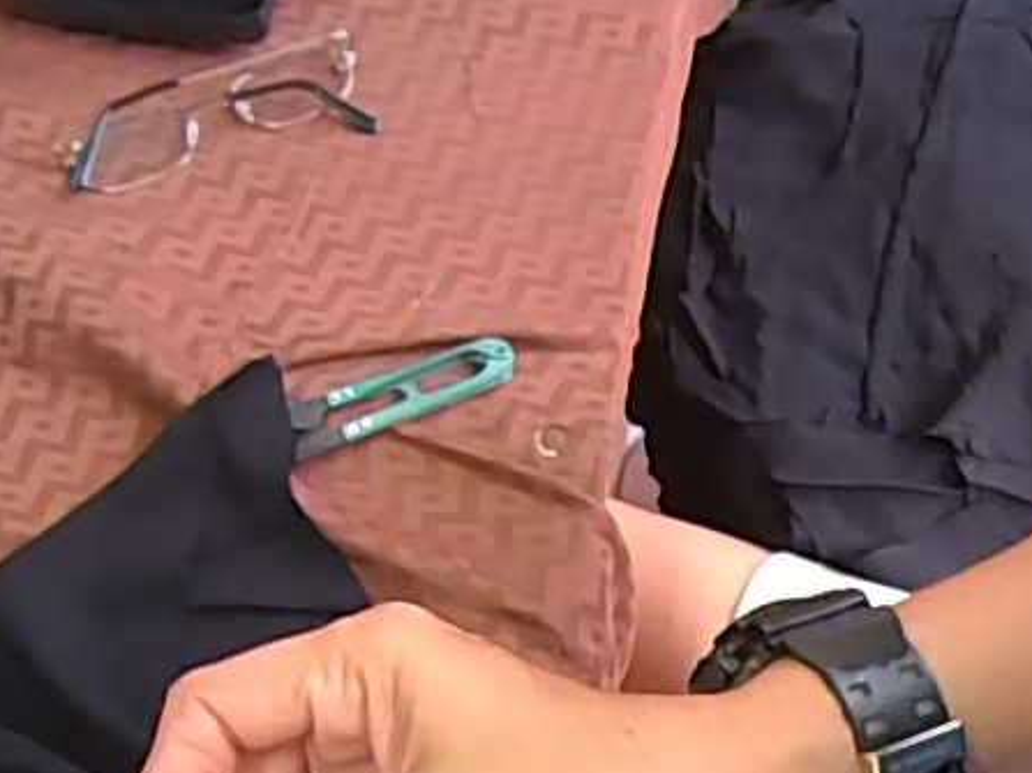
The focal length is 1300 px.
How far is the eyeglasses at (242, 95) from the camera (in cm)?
53.8
